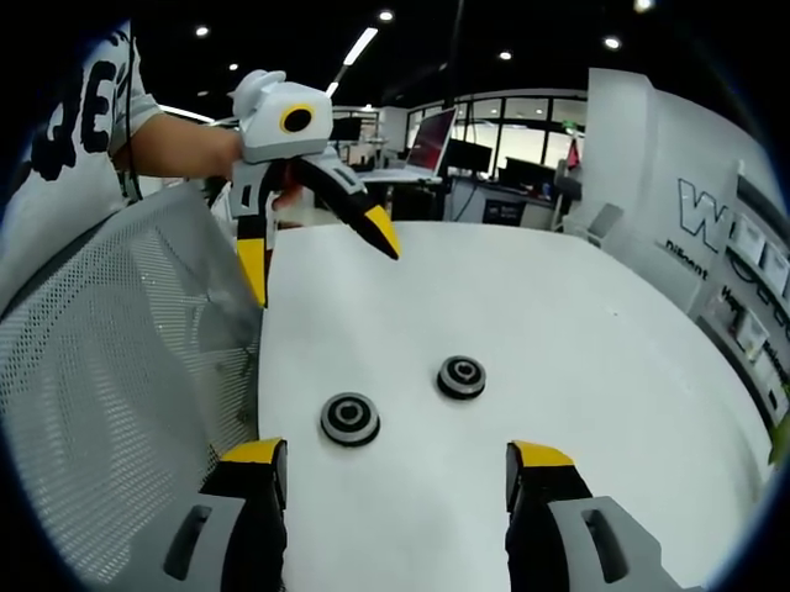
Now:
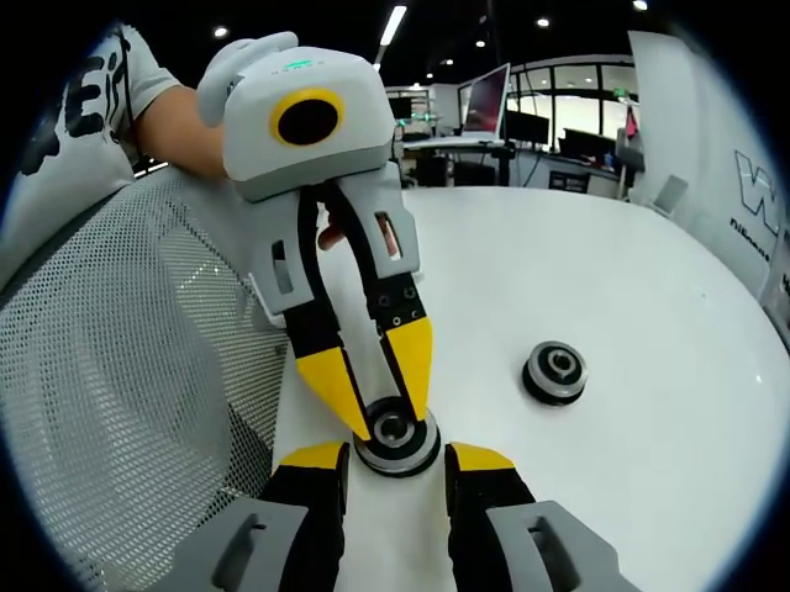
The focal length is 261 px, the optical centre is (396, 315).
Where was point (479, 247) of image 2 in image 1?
[408, 280]
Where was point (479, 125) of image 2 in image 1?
[421, 160]
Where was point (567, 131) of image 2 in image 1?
[509, 160]
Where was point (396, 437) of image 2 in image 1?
[351, 417]
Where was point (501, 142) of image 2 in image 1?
[439, 179]
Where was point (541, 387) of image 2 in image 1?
[449, 386]
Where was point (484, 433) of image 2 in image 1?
[409, 417]
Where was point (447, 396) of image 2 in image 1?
[381, 393]
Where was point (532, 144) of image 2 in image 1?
[472, 172]
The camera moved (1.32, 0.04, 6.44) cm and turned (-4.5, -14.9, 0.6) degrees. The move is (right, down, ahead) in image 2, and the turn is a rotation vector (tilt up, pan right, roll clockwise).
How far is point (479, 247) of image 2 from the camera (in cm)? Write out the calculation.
Match in image 1: (408, 280)
Lens distortion: small
With the camera's turn undone = (408, 280) rotated by (4.5, 14.9, -0.6) degrees = (479, 256)
Parallax in y = 256 - 247 = 9 px, too small to triangulate
Estimated depth ≈ 29.3 cm
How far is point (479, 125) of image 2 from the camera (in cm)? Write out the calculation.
Match in image 1: (421, 160)
Lens distortion: too large to triangulate
Estimated depth ≈ 60.1 cm
